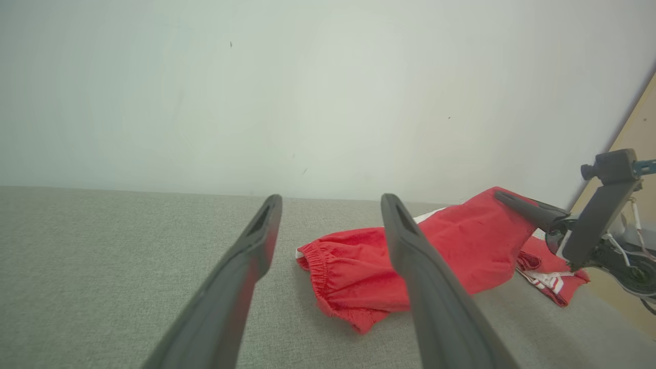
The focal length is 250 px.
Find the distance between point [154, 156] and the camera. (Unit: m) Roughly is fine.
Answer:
Close to 0.51 metres.
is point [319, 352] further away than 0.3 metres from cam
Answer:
no
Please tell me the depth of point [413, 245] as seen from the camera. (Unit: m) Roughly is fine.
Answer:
It's about 0.08 metres away.
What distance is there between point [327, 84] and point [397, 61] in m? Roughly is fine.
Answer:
Around 0.18 metres, point to point.
